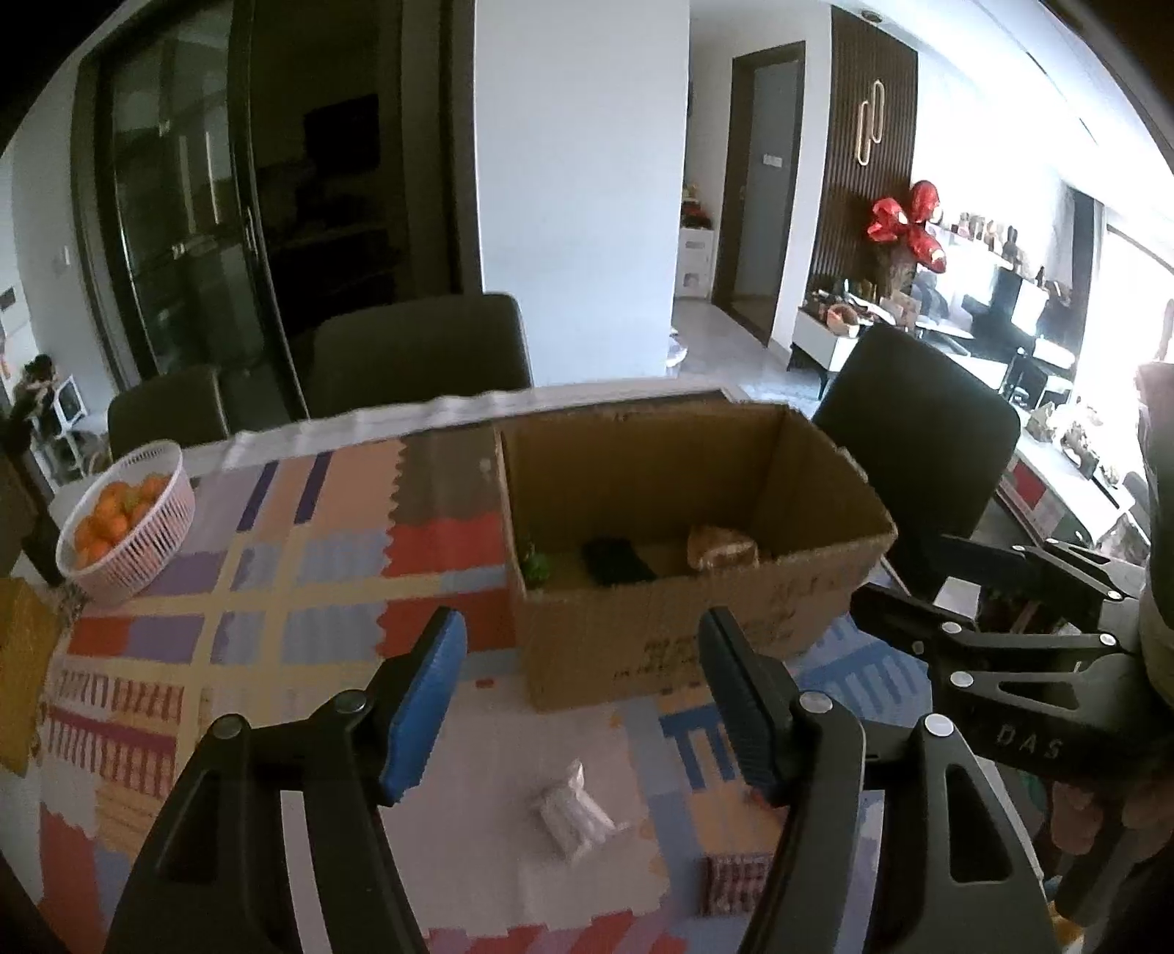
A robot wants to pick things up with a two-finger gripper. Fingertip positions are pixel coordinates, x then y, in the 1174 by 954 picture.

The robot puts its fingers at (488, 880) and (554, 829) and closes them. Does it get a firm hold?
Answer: No

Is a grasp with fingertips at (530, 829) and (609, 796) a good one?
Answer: Yes

